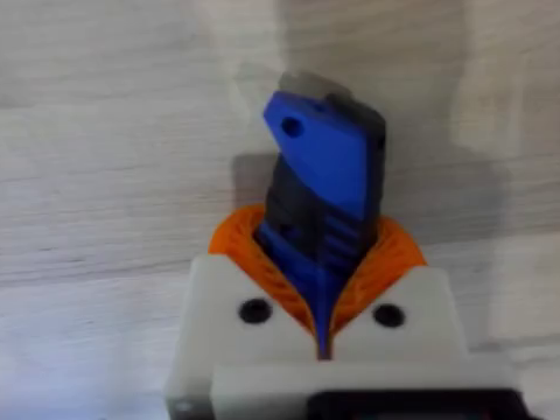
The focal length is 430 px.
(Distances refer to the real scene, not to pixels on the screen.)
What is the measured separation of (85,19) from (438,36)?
133mm

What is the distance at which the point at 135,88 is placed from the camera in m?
0.176

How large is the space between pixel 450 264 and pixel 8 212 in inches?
8.58

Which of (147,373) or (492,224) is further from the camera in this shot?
(147,373)

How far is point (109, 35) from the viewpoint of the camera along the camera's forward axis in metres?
0.165

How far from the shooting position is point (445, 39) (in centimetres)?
16.2

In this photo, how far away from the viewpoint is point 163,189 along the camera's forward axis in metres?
0.200

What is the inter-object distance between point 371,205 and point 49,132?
137mm

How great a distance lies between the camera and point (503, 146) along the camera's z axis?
0.186 m

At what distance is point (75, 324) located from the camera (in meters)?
0.246

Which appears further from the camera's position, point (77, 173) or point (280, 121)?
point (77, 173)

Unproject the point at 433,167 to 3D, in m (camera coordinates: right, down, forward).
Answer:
(0.071, -0.020, 0.192)

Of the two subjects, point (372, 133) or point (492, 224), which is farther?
point (492, 224)

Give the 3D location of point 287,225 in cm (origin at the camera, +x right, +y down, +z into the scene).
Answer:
(0.3, 0.6, 17.5)

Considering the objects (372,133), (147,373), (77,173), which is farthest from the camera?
(147,373)

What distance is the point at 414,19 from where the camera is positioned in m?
0.159

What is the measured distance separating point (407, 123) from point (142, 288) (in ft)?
0.519

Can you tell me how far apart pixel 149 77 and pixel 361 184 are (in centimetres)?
9.4

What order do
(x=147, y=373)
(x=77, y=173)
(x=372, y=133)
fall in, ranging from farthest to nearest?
(x=147, y=373) > (x=77, y=173) > (x=372, y=133)

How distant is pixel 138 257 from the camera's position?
0.725 ft

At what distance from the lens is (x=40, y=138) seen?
0.617ft

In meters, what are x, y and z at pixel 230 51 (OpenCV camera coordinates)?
(-0.019, -0.062, 0.167)

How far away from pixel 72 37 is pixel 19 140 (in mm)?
53
